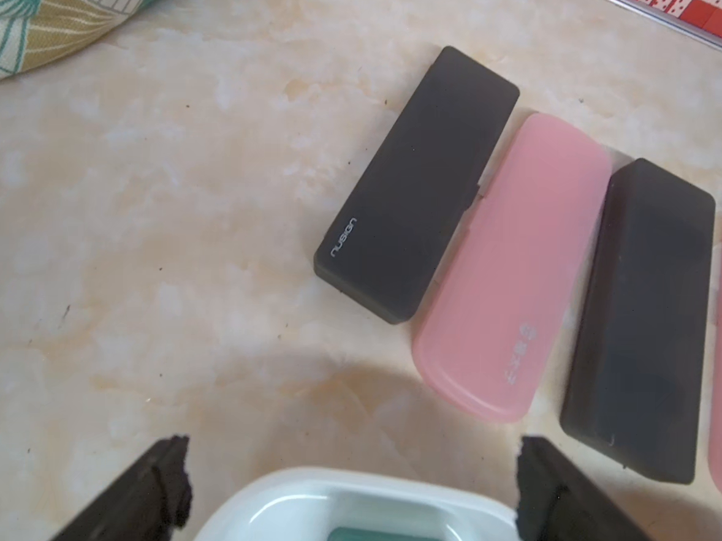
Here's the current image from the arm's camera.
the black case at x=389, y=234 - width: 6.8 centimetres
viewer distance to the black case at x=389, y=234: 25.4 centimetres
